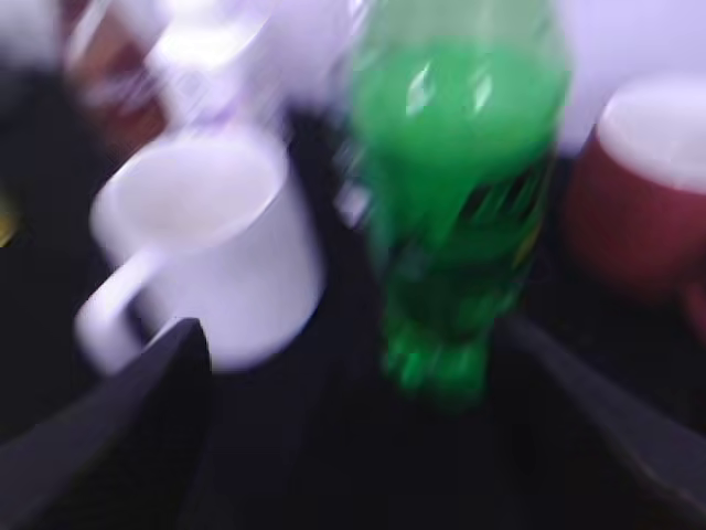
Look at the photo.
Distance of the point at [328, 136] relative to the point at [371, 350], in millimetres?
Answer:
197mm
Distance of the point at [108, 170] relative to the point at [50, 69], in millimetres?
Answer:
209mm
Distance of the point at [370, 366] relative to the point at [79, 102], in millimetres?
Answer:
397mm
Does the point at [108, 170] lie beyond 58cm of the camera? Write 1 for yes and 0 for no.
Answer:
0
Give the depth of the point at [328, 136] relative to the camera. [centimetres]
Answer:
43.0cm
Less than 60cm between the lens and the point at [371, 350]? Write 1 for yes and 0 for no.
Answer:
1
